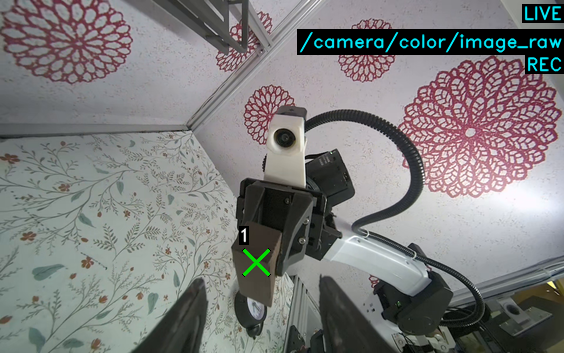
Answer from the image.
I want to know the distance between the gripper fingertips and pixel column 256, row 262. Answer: around 1.7 in
